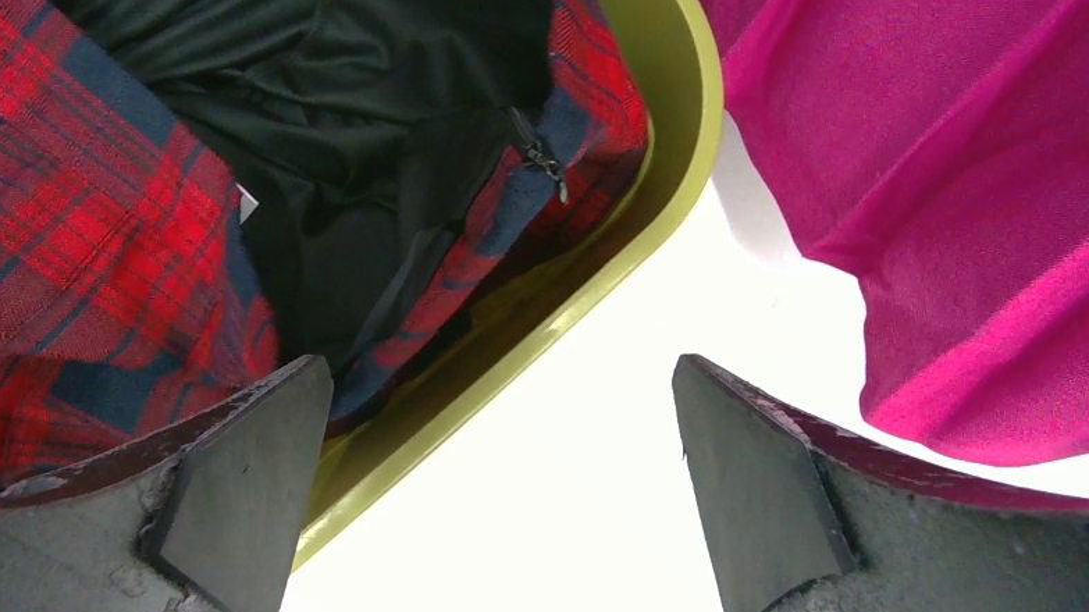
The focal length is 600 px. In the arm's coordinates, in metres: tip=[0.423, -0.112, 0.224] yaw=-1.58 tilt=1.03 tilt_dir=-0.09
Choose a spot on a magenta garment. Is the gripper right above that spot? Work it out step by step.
Magenta garment: at (939, 163)
Where the gripper would land: (484, 367)
Offset right in the picture ≈ 0.169 m
Offset up in the picture ≈ 0.075 m
Picture right, in the arm's axes = (cos(yaw), sin(yaw)) = (cos(-1.58), sin(-1.58)) = (-0.009, -1.000)
Picture up, in the arm's axes = (-sin(yaw), cos(yaw)) = (1.000, -0.009)
Move = offset right · picture right + offset up · picture up = 0.169 · (-0.009, -1.000) + 0.075 · (1.000, -0.009) = (0.073, -0.170) m
Goal = tip + move = (0.423, -0.112) + (0.073, -0.170) = (0.496, -0.282) m
Distance to move = √(0.073² + (-0.170)²) = 0.185 m
Lined up (within 0.02 m)? 0.185 ≥ 0.02, so no
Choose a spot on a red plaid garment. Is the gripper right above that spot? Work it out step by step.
Red plaid garment: at (47, 205)
Where the gripper would land: (484, 367)
Offset right in the picture ≈ -0.149 m
Offset up in the picture ≈ 0.056 m
Picture right, in the arm's axes = (cos(yaw), sin(yaw)) = (cos(-1.58), sin(-1.58)) = (-0.009, -1.000)
Picture up, in the arm's axes = (-sin(yaw), cos(yaw)) = (1.000, -0.009)
Move = offset right · picture right + offset up · picture up = -0.149 · (-0.009, -1.000) + 0.056 · (1.000, -0.009) = (0.057, 0.148) m
Goal = tip + move = (0.423, -0.112) + (0.057, 0.148) = (0.480, 0.036) m
Distance to move = √(0.057² + 0.148²) = 0.159 m
Lined up (within 0.02 m)? 0.159 ≥ 0.02, so no
